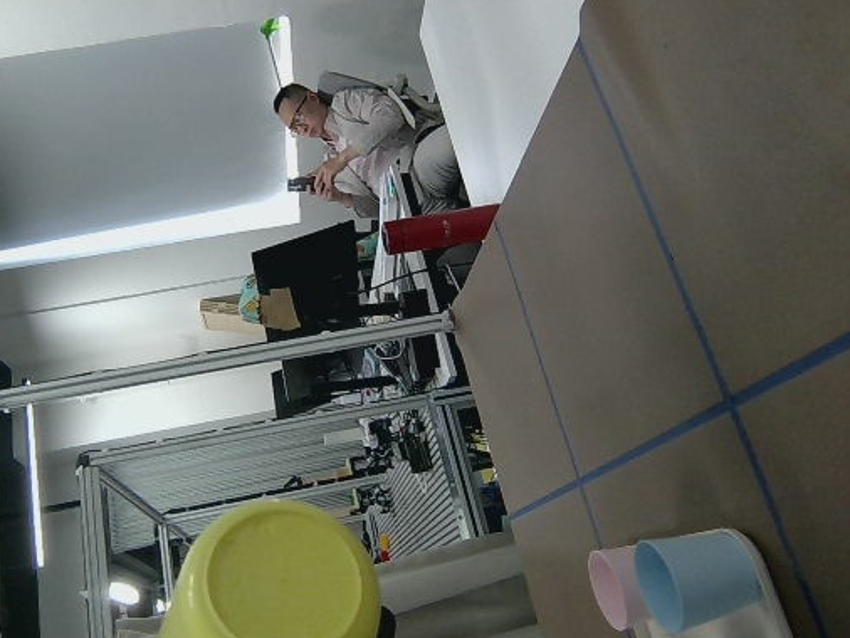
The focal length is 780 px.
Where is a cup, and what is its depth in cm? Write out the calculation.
Pixel: (696, 576)
Opposite edges: (644, 592), (750, 554)
Apparent span = sqrt((750 - 644)^2 + (592 - 554)^2) = 113 px
Real span ≈ 9.9 cm
Depth = focal length * real span / apparent span = 780 * 9.9 / 113 = 68.3 cm
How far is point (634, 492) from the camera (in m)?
0.87
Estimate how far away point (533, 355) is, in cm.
112.0
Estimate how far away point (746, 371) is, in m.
0.63
